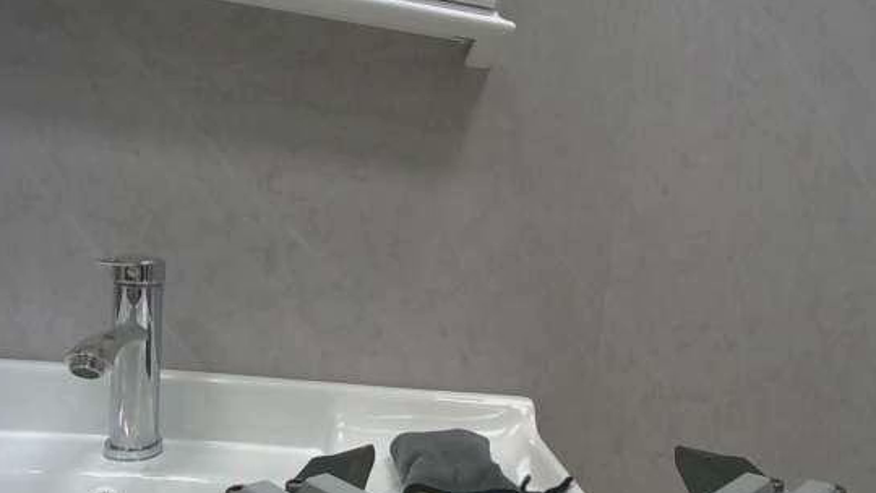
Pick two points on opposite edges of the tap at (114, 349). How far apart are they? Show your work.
Real size ≈ 19.3 cm
Opposite edges: (112, 459), (116, 258)
Size in pixels = √((116 − 112)² + (459 − 258)²) = 201 px
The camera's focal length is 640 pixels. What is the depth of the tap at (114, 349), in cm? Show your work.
Depth = focal length × real size ÷ size in pixels = 640 × 19.3 ÷ 201 = 61.5 cm
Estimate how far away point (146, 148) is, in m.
0.65
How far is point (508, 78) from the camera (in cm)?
71.1
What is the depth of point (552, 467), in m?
0.59
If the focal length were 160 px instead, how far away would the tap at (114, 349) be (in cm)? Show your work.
Depth = focal length × real size ÷ size in pixels = 160 × 19.3 ÷ 201 = 15.4 cm
